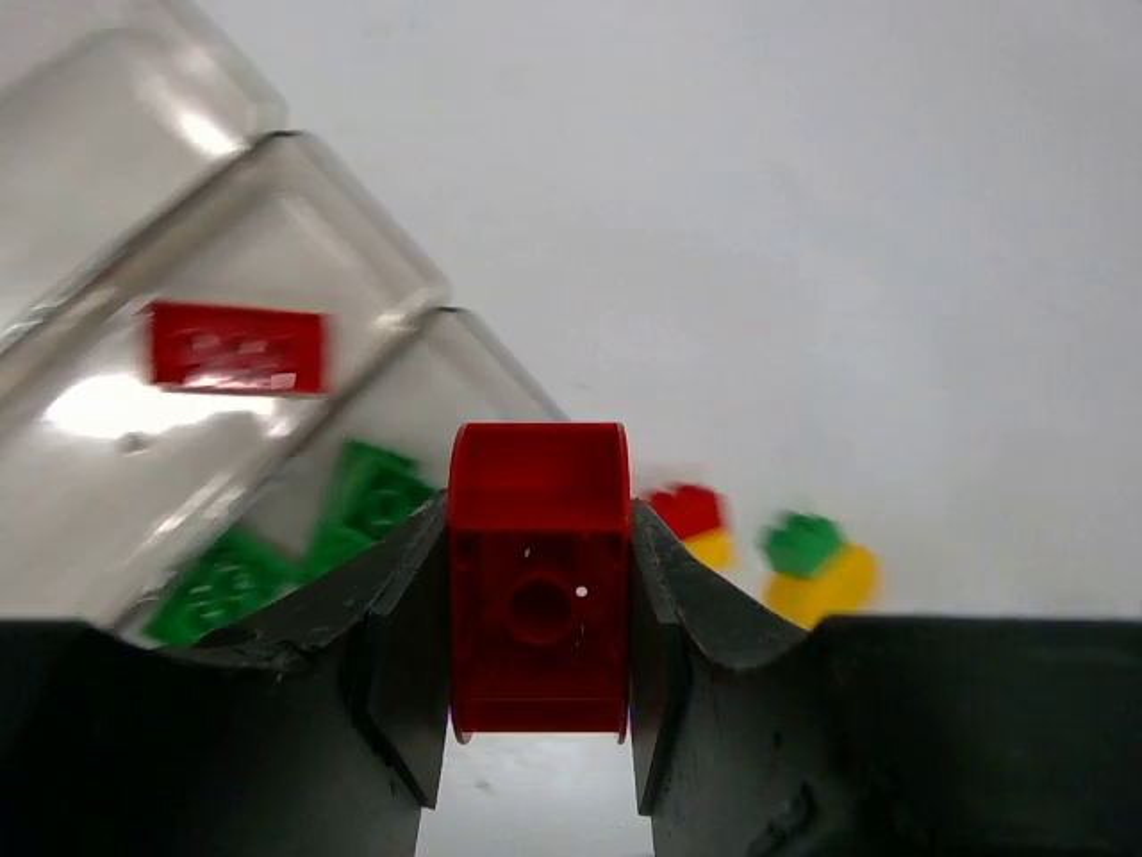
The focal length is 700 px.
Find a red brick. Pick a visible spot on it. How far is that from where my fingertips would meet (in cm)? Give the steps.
Where the fingertips would meet: pixel (542, 513), depth ≈ 14.9 cm
Red brick: pixel (537, 536), depth ≈ 12.2 cm
Ahead = object depth - fingertip depth = 12.2 - 14.9 = -2.7 cm
Right of the fingertips ≈ 0.0 cm
Down from the fingertips ≈ 0.1 cm
Total distance = √(ahead² + right² + down²) = √((-2.7)² + 0.0² + 0.1²) = 2.7 cm
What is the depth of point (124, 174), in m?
0.264
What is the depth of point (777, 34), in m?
0.413
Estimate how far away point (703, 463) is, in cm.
38.4
